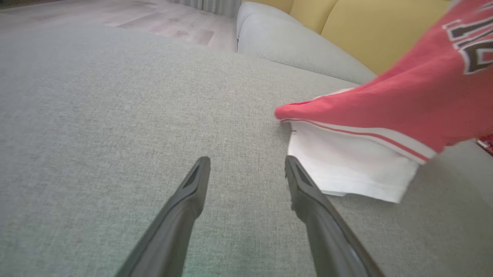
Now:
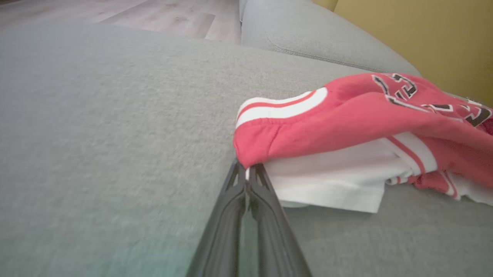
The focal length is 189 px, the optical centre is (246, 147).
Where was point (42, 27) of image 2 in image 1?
[87, 26]
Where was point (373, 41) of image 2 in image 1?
[349, 59]
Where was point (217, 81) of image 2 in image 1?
[222, 71]
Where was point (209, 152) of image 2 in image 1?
[218, 105]
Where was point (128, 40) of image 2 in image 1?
[156, 41]
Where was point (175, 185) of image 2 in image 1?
[199, 116]
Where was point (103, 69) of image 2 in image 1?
[144, 56]
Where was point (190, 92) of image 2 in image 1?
[204, 75]
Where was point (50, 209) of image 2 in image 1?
[130, 119]
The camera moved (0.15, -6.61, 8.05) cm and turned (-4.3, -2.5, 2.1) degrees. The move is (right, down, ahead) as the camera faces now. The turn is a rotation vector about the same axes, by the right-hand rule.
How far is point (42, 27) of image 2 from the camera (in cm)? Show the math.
Match in image 1: (87, 26)
Lens distortion: too large to triangulate
Depth by eye ~ 24.0 cm
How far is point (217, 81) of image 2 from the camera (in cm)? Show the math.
Match in image 1: (222, 71)
Lens distortion: small
With the camera's turn undone = (222, 71) rotated by (4.3, 2.5, -2.1) degrees = (227, 55)
Shift in y = 55 - 81 = -26 px
Pixels from centre = 55 - 147 = -92 px
Depth = (focal length * move down - pixels from centre * move ahead) / shift = (189 * (-6.61) - (-92) * 8.05) / (-26) = (-1249.29 - (-740.6)) / (-26) = -508.69 / (-26) = 19.6 cm
